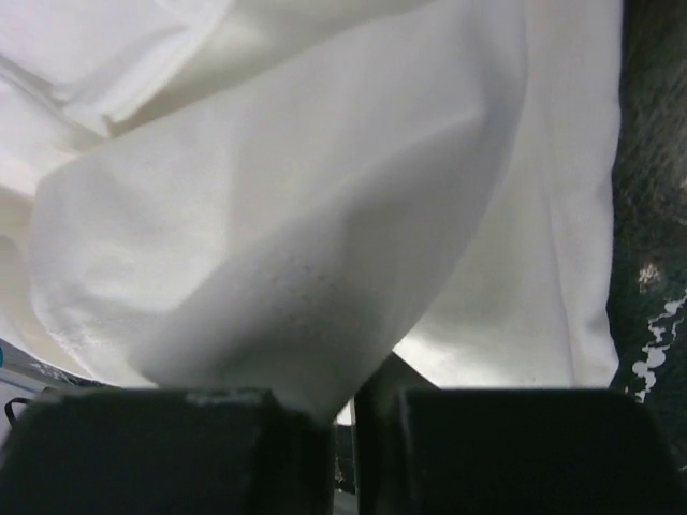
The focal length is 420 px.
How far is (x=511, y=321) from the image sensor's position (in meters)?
0.115

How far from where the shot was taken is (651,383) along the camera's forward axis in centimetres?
14.7

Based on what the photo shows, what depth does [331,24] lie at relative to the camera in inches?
3.17

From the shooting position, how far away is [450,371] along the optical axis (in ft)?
0.447

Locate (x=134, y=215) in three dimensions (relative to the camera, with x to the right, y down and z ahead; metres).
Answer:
(-0.051, -0.011, 0.100)

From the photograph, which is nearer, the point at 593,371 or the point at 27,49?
the point at 27,49

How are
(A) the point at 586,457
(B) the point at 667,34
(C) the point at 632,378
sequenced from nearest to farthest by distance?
(A) the point at 586,457, (B) the point at 667,34, (C) the point at 632,378

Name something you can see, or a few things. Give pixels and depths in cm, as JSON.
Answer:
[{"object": "cloth", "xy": [323, 247], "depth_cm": 7.5}]

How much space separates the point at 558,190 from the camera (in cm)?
9.2

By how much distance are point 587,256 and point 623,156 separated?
0.96 inches

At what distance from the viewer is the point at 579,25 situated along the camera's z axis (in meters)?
0.074

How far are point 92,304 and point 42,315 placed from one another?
0.015m

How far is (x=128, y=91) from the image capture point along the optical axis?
3.80 inches

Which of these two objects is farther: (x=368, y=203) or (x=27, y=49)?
(x=27, y=49)

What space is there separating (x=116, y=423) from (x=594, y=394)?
0.126 ft

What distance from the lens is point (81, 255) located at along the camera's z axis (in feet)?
0.346

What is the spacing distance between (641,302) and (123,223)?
0.143 metres

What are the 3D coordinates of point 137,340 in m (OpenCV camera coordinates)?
(-0.053, 0.020, 0.106)
